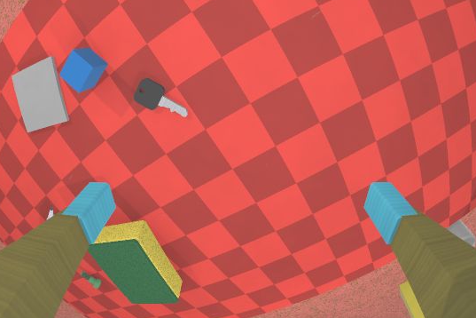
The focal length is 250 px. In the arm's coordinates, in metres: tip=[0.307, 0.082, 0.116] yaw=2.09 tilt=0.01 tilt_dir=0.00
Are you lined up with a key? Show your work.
Key: pixel (156, 97)
Where the gripper would land: (240, 106)
Error right in the picture ≈ -0.068 m
Error up in the picture ≈ 0.010 m
Picture right, in the arm's axes = (cos(yaw), sin(yaw)) = (cos(2.09), sin(2.09)) = (-0.496, 0.868)
Picture up, in the arm's axes = (-sin(yaw), cos(yaw)) = (-0.868, -0.496)
Move = error right × picture right + error up × picture up = -0.068 × (-0.496, 0.868) + 0.010 × (-0.868, -0.496) = (0.025, -0.064) m
Target = tip + move = (0.307, 0.082) + (0.025, -0.064) = (0.332, 0.018) m
Length of the move = √(0.025² + (-0.064)²) = 0.069 m
Lined up (within 0.02 m)? 0.069 ≥ 0.02, so no
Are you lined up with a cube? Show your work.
Cube: pixel (82, 69)
Where the gripper would land: (240, 106)
Error right in the picture ≈ -0.121 m
Error up in the picture ≈ 0.042 m
Picture right, in the arm's axes = (cos(yaw), sin(yaw)) = (cos(2.09), sin(2.09)) = (-0.496, 0.868)
Picture up, in the arm's axes = (-sin(yaw), cos(yaw)) = (-0.868, -0.496)
Move = error right × picture right + error up × picture up = -0.121 × (-0.496, 0.868) + 0.042 × (-0.868, -0.496) = (0.024, -0.126) m
Target = tip + move = (0.307, 0.082) + (0.024, -0.126) = (0.331, -0.044) m
Length of the move = √(0.024² + (-0.126)²) = 0.128 m
Lined up (within 0.02 m)? 0.128 ≥ 0.02, so no
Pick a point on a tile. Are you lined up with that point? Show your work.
Tile: pixel (40, 95)
Where the gripper would land: (240, 106)
Error right in the picture ≈ -0.197 m
Error up in the picture ≈ 0.025 m
Picture right, in the arm's axes = (cos(yaw), sin(yaw)) = (cos(2.09), sin(2.09)) = (-0.496, 0.868)
Picture up, in the arm's axes = (-sin(yaw), cos(yaw)) = (-0.868, -0.496)
Move = error right × picture right + error up × picture up = -0.197 × (-0.496, 0.868) + 0.025 × (-0.868, -0.496) = (0.076, -0.183) m
Target = tip + move = (0.307, 0.082) + (0.076, -0.183) = (0.383, -0.101) m
Length of the move = √(0.076² + (-0.183)²) = 0.198 m
Lined up (within 0.02 m)? 0.198 ≥ 0.02, so no
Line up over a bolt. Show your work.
Bolt: pixel (91, 280)
Where the gripper would land: (240, 106)
Error right in the picture ≈ -0.219 m
Error up in the picture ≈ -0.240 m
Picture right, in the arm's axes = (cos(yaw), sin(yaw)) = (cos(2.09), sin(2.09)) = (-0.496, 0.868)
Picture up, in the arm's axes = (-sin(yaw), cos(yaw)) = (-0.868, -0.496)
Move = error right × picture right + error up × picture up = -0.219 × (-0.496, 0.868) + (-0.240) × (-0.868, -0.496) = (0.317, -0.071) m
Target = tip + move = (0.307, 0.082) + (0.317, -0.071) = (0.624, 0.011) m
Length of the move = √(0.317² + (-0.071)²) = 0.325 m
Lined up before moving (within 0.02 m)? 0.325 ≥ 0.02, so no
